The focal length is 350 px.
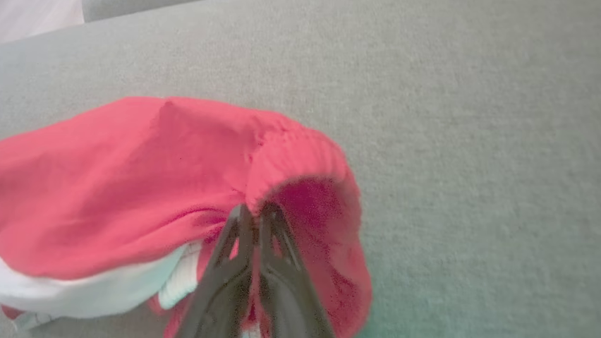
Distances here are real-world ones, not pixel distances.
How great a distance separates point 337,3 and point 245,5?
91mm

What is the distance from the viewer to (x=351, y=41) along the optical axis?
0.877 feet

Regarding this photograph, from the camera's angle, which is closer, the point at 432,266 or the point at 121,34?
the point at 432,266

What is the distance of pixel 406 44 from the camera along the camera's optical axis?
0.258 metres

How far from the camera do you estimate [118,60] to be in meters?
0.310

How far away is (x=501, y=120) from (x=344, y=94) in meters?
0.089

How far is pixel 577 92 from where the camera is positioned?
0.707 feet

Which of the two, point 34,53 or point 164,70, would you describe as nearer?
point 164,70

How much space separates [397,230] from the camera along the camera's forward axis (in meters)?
0.180

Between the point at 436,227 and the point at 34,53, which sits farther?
the point at 34,53

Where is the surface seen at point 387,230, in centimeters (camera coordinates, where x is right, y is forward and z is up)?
(4.3, 18.1, -3.1)

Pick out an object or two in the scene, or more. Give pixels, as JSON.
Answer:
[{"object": "gathered waistband", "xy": [293, 151]}]

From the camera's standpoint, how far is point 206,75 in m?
0.270

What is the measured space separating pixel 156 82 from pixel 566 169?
27.4 cm

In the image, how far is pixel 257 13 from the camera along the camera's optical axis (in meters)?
0.321

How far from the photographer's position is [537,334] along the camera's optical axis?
0.151 metres

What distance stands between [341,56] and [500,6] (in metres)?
0.121

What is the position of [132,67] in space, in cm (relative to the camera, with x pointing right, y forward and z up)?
(-14.9, 29.7, 9.1)
